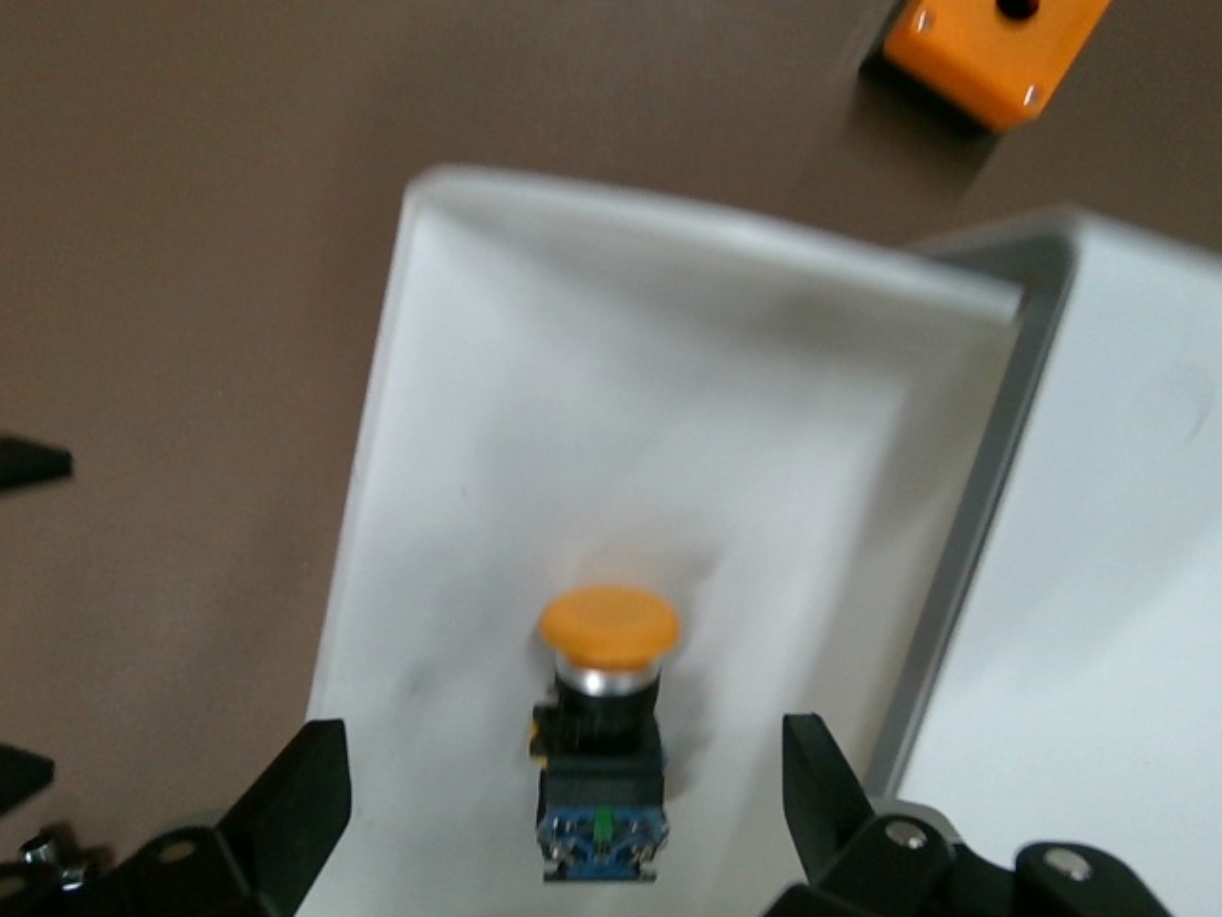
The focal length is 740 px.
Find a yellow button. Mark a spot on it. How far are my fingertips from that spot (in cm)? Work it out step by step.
Where the fingertips would meet: at (567, 730), depth ≈ 16.4 cm
Yellow button: at (617, 629), depth ≈ 22.5 cm
Ahead = object depth − fingertip depth = 22.5 − 16.4 = 6.1 cm
Right of the fingertips ≈ 1.1 cm
Down from the fingertips ≈ -0.9 cm
Straight-line distance = √(ahead² + right² + down²) = √(6.1² + 1.1² + (-0.9)²) = 6.3 cm
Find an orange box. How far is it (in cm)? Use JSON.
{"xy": [995, 62], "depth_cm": 34.0}
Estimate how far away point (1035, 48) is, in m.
0.340
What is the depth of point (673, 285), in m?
0.185
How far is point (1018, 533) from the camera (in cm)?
15.6
